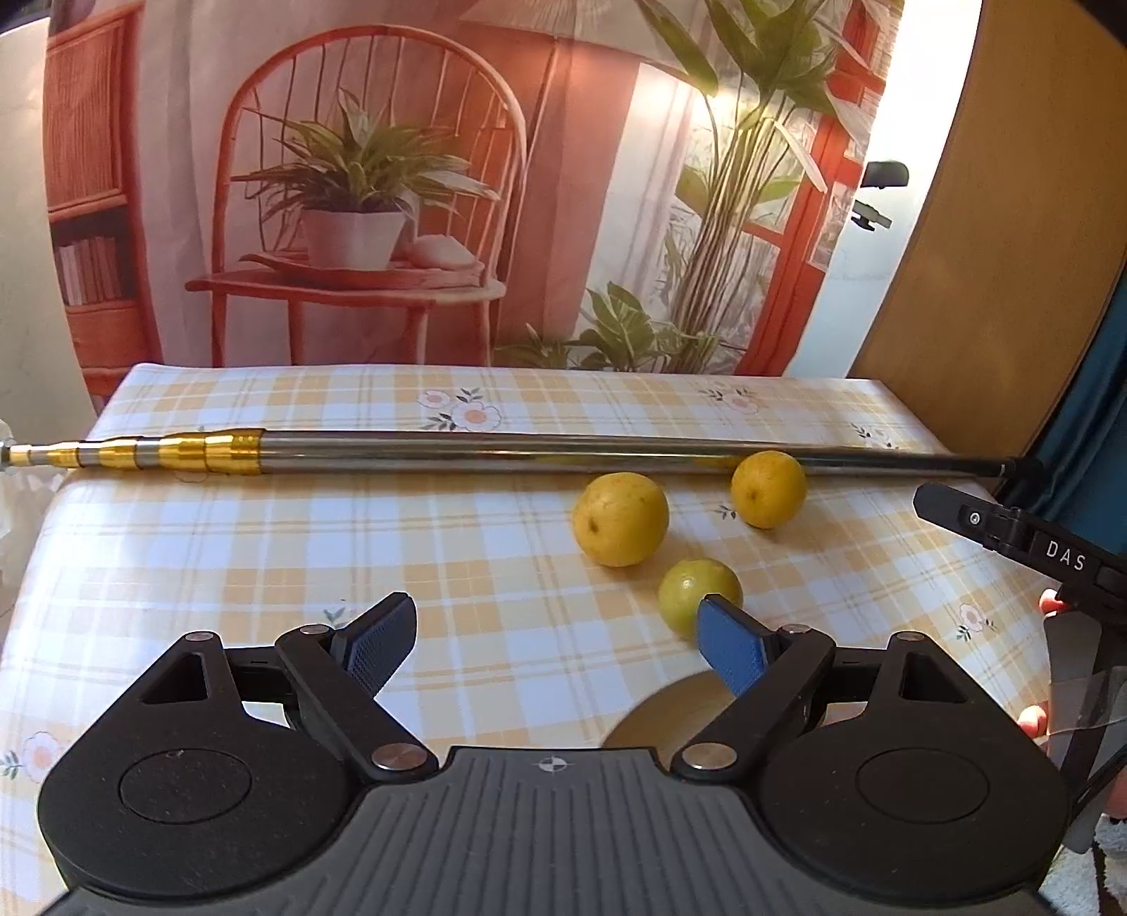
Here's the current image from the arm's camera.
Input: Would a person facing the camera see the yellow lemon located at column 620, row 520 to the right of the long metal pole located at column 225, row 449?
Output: no
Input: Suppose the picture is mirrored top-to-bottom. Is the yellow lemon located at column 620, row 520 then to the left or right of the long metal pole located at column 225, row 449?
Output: right
